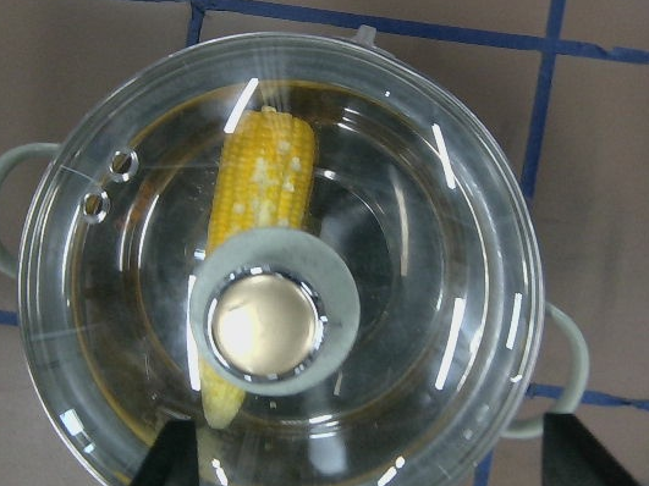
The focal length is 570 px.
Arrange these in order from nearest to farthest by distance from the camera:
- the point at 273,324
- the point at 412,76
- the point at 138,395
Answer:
the point at 273,324 < the point at 412,76 < the point at 138,395

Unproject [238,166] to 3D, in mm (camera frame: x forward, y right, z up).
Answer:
(298, -45, 40)

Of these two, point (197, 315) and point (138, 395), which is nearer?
point (197, 315)

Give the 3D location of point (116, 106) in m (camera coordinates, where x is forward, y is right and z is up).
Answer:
(0.255, -0.094, 0.062)

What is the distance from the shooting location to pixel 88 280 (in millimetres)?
280

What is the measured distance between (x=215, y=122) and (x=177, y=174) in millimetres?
39

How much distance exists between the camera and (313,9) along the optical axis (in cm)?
37.8

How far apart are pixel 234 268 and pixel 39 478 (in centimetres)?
29.4

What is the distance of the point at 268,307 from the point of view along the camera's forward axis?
0.201 meters

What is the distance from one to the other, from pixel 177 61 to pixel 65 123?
177 mm

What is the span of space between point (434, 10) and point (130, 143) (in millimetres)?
228

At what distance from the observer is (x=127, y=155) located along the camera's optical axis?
267 millimetres

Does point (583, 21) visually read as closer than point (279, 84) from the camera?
No

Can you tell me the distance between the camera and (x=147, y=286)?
320 mm

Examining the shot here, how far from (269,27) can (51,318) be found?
0.234 m

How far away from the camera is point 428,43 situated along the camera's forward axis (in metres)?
0.378

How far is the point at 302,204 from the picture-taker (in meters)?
0.312

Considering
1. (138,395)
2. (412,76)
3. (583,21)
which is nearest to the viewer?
(412,76)

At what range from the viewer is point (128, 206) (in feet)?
0.943

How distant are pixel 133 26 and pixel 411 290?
0.257m

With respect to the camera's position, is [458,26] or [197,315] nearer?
[197,315]

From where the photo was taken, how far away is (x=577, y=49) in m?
0.376

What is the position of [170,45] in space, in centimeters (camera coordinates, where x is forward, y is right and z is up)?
(38.3, -10.5, 13.5)
